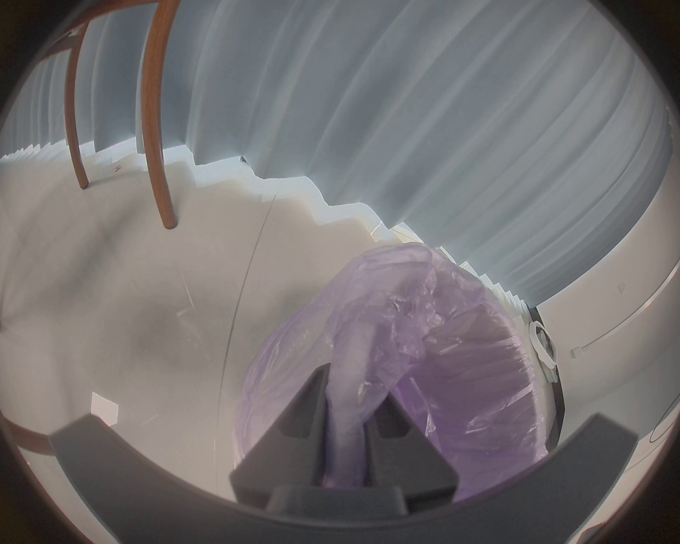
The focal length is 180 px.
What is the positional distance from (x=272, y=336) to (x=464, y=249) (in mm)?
784

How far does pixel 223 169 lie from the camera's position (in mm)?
416

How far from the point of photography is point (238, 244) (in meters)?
0.334

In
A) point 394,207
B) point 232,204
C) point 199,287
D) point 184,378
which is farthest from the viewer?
point 394,207

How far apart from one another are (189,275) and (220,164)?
14.29 inches

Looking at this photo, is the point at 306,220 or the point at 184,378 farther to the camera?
the point at 306,220

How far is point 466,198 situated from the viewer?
51.0 centimetres

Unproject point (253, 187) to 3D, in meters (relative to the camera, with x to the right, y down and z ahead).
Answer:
(-0.234, -0.229, 0.439)

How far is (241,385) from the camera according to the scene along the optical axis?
214 mm

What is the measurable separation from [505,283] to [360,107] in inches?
47.71

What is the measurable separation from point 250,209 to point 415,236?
1.908 feet

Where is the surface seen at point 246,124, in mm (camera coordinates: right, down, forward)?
(-238, -377, 356)

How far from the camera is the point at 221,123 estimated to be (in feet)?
1.017

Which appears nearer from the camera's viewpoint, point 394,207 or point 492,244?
point 394,207

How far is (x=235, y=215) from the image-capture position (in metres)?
0.367

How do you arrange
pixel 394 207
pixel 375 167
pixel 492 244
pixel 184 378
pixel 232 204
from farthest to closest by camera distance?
pixel 492 244 > pixel 394 207 > pixel 375 167 > pixel 232 204 > pixel 184 378

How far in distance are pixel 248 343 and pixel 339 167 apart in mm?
435

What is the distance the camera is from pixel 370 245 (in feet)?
1.801

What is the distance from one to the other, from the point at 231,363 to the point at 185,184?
0.424 m

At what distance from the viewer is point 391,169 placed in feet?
1.619

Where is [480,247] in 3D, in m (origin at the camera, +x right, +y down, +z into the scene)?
(0.581, -0.101, 0.644)

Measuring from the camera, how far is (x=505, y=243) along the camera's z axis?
2.178ft

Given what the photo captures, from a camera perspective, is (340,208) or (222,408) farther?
(340,208)
